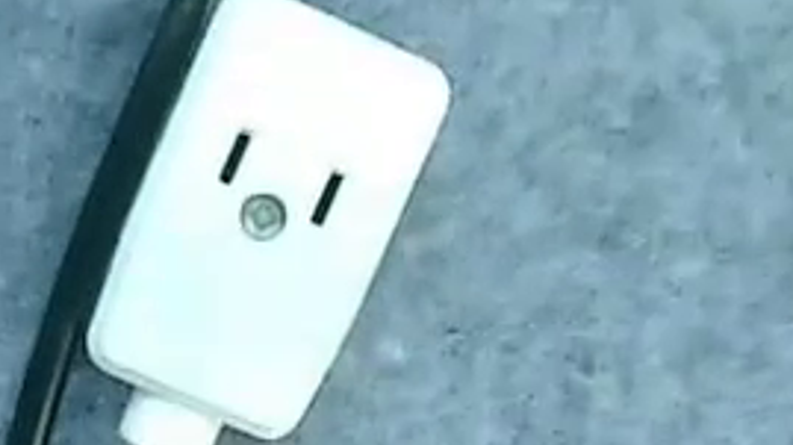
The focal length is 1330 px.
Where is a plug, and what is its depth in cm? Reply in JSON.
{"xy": [308, 119], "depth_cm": 15.5}
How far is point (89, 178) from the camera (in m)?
0.174
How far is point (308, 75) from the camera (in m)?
0.155
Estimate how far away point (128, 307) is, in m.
0.156
